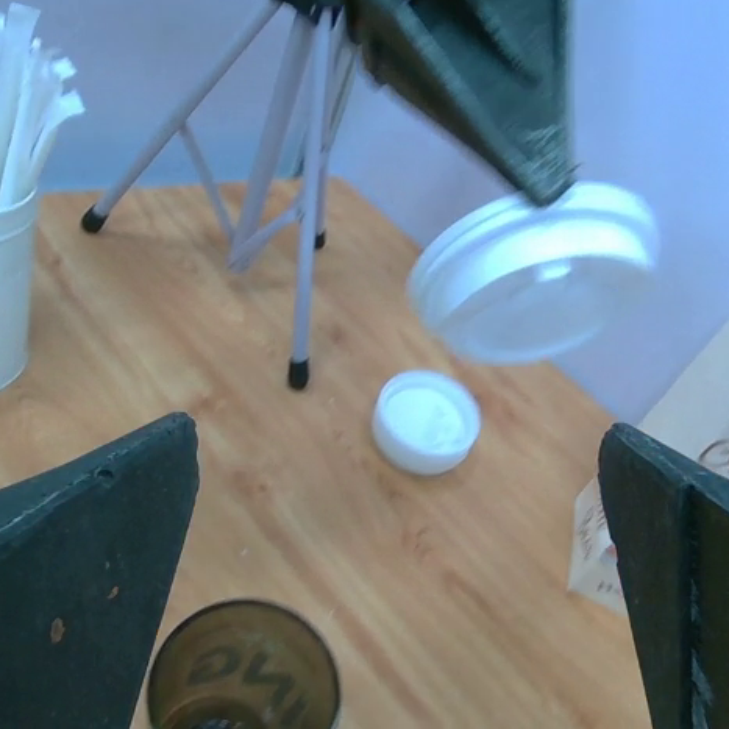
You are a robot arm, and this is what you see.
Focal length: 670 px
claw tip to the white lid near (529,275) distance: 8.1 cm
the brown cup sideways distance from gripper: left by 9.2 cm
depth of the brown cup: 36.1 cm
